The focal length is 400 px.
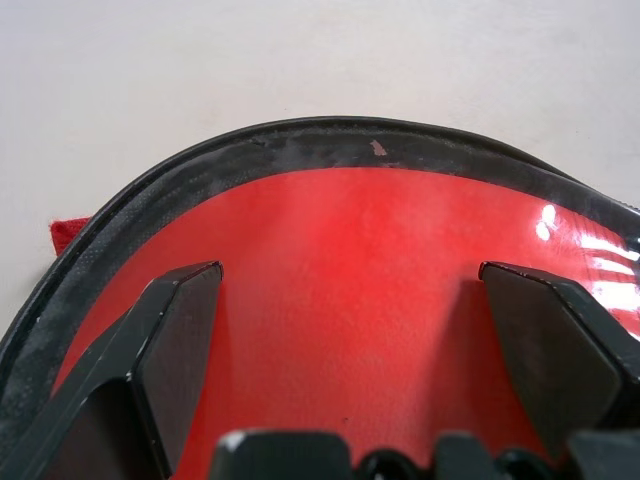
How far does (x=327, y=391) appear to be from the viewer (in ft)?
0.306

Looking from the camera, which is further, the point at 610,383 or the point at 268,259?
the point at 268,259

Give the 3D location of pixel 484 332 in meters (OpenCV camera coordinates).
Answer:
(0.042, 0.023, 0.099)

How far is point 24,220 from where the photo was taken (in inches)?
5.17

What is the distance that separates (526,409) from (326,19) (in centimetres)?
21.3

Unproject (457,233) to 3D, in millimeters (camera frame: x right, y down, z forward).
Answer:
(40, -3, 115)

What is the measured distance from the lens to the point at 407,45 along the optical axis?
7.90 inches

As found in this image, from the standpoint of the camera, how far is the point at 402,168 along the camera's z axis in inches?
5.07

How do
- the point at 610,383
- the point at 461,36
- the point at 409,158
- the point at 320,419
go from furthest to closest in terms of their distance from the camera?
the point at 461,36 > the point at 409,158 > the point at 320,419 > the point at 610,383

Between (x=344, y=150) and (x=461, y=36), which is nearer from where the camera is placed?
(x=344, y=150)

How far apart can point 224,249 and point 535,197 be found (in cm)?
9.6

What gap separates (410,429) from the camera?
8.9 centimetres

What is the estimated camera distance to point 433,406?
0.091 m

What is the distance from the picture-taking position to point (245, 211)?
11.9 cm

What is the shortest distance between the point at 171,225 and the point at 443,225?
0.080 metres

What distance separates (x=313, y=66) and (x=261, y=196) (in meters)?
0.099

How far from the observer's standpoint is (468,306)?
0.339 feet

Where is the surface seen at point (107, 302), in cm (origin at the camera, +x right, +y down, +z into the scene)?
(-5.6, 1.6, 10.3)

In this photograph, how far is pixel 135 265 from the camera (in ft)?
0.358

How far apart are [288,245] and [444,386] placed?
2.15 inches

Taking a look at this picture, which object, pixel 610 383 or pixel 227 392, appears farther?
pixel 227 392

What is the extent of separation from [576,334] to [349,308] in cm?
5.1

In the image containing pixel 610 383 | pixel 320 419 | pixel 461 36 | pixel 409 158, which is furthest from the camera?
pixel 461 36
